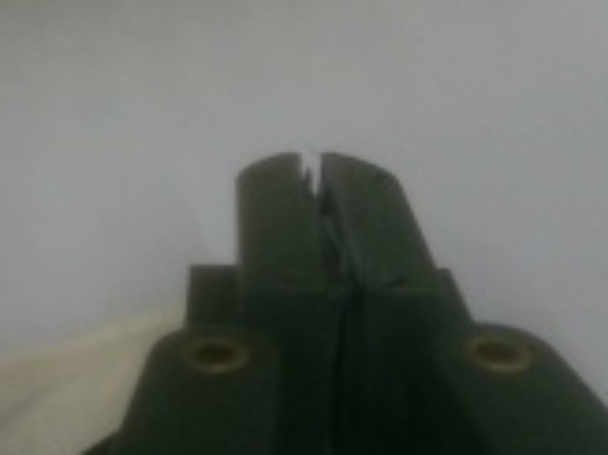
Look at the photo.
In this picture, how far from the camera is the point at (20, 393)? Report lengths in mm. Just the number.
124
Estimate depth: the point at (345, 248). Report lengths in mm. Just the number.
87
What's the z-distance of the point at (24, 419) from the camera? Report lengths in mm. Just the number.
122
Pick the farther one: the point at (244, 363) or the point at (46, 453).
point at (46, 453)
Where along the depth axis is the point at (13, 72), counting from the camera? Report lengths in mm. Just the number.
163
Would you say the point at (568, 408) lies more than 40 millimetres from where the camera is?
yes
Judging from the image, how far is the point at (46, 453) from the point at (345, 248)? Report lengths in mm. Just the number.
59
